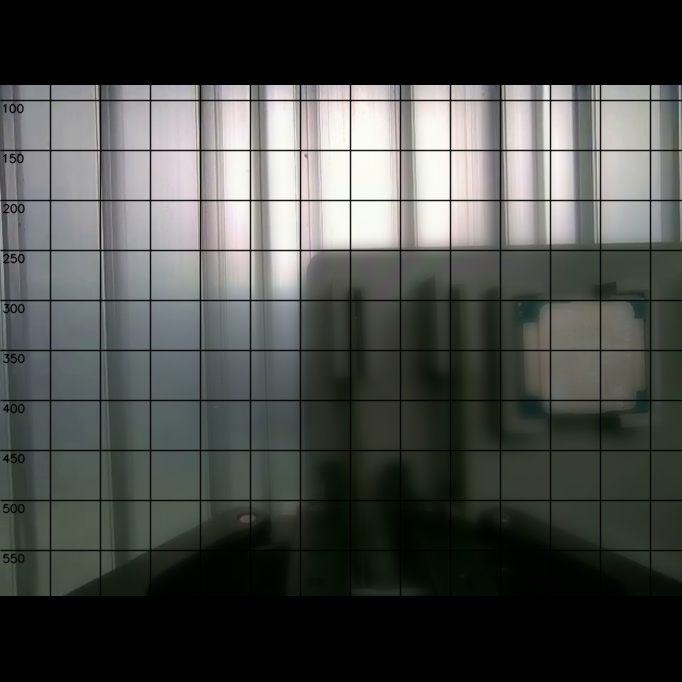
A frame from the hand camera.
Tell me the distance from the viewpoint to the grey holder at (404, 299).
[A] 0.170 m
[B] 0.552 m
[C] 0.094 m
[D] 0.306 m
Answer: [A] 0.170 m
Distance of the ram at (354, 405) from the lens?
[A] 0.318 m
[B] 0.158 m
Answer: [B] 0.158 m
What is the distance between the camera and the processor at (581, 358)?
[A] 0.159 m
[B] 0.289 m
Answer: [A] 0.159 m
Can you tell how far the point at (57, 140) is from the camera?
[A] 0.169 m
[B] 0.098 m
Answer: [A] 0.169 m
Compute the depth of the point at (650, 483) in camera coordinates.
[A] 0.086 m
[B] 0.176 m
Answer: [B] 0.176 m
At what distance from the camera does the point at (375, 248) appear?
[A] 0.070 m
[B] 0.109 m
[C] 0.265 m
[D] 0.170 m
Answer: [D] 0.170 m
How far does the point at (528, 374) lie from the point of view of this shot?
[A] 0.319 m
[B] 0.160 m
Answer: [B] 0.160 m
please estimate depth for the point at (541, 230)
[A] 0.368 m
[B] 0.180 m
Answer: [B] 0.180 m
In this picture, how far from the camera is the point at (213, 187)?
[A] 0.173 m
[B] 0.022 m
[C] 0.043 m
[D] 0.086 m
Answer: [A] 0.173 m
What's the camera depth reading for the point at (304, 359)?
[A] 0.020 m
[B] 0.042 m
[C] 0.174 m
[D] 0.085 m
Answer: [C] 0.174 m
